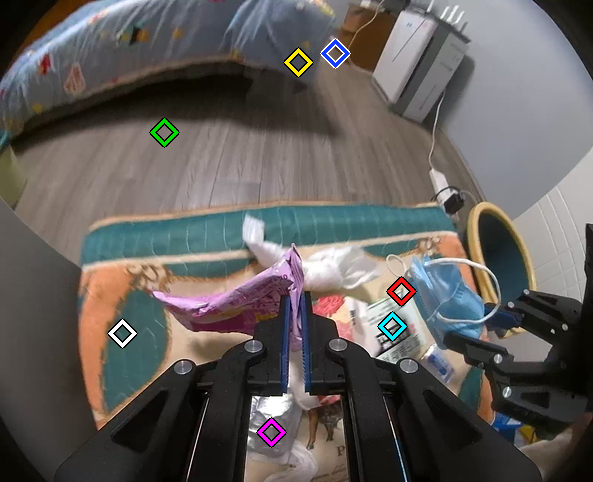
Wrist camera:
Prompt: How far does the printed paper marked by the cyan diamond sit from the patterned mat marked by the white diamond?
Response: 25.9 cm

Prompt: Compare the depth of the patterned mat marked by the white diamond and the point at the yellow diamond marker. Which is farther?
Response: The point at the yellow diamond marker

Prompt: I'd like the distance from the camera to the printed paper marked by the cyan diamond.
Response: 19.7 cm

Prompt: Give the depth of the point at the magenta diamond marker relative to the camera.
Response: 14.0 cm

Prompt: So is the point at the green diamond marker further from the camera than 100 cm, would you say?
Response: No

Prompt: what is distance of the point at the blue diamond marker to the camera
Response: 127.7 cm

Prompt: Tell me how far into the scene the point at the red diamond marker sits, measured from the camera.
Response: 21.4 cm

